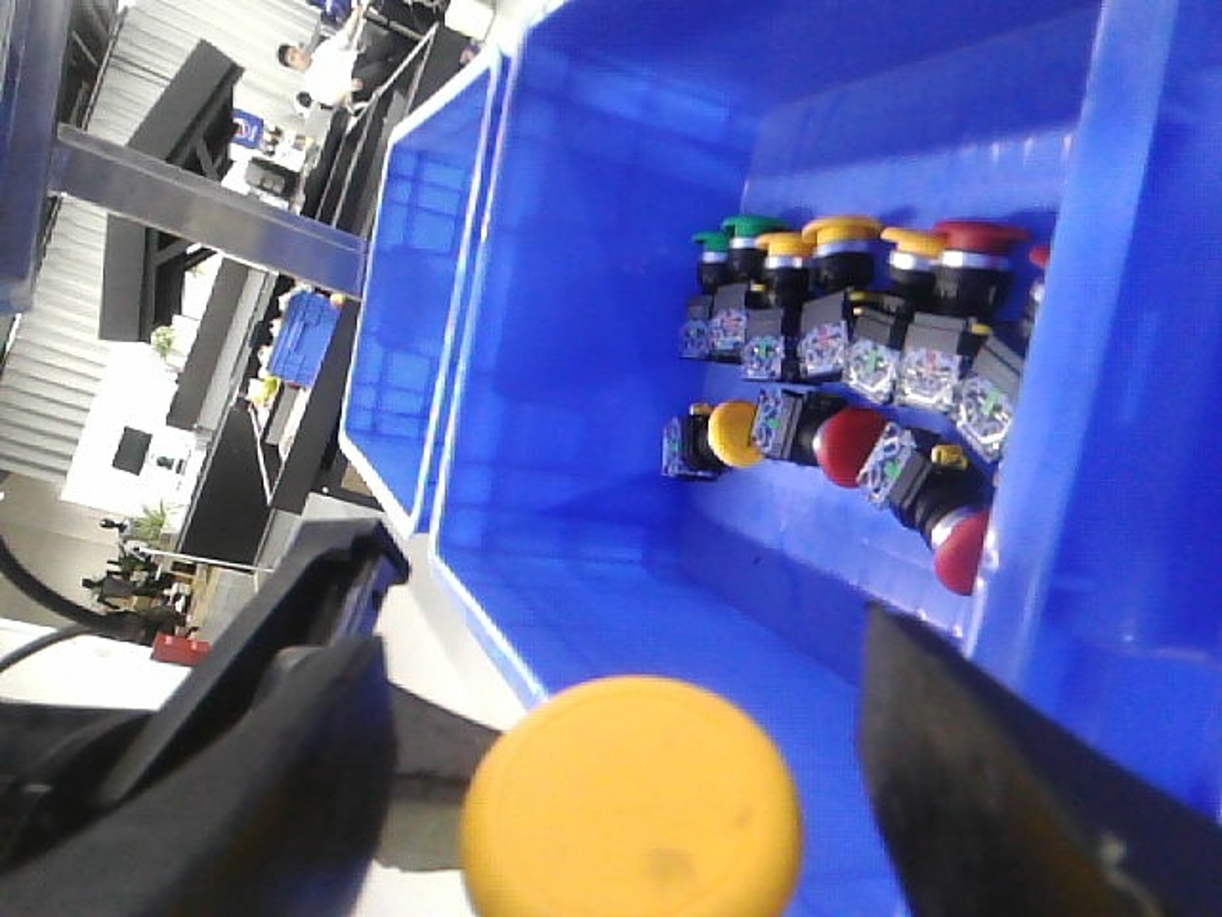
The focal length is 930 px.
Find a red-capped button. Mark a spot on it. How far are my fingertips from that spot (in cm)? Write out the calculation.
Where the fingertips would meet: pixel (624, 692), depth ≈ 11.7 cm
Red-capped button: pixel (982, 237), depth ≈ 36.3 cm
Forward = object depth - fingertip depth = 36.3 - 11.7 = 24.6 cm
Right of the fingertips ≈ 13.9 cm
Down from the fingertips ≈ -10.9 cm
Distance = sqrt(forward^2 + right^2 + down^2) = sqrt(24.6^2 + 13.9^2 + (-10.9)^2) = 30.3 cm
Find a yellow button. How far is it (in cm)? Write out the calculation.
Location: (638, 797)
Edge pixels: (468, 796), (795, 796)
Span in pixels = 795 - 468 = 327 px
Real span ≈ 3.4 cm
Distance from the camera = focal length * real span / span in pixels = 930 * 3.4 / 327 = 9.7 cm
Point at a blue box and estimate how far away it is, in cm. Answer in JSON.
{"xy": [659, 119], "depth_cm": 57.0}
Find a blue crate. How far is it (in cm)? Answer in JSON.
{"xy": [430, 205], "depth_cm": 97.4}
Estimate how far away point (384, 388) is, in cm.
98.0
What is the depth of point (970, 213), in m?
0.397
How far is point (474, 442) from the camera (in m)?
0.549
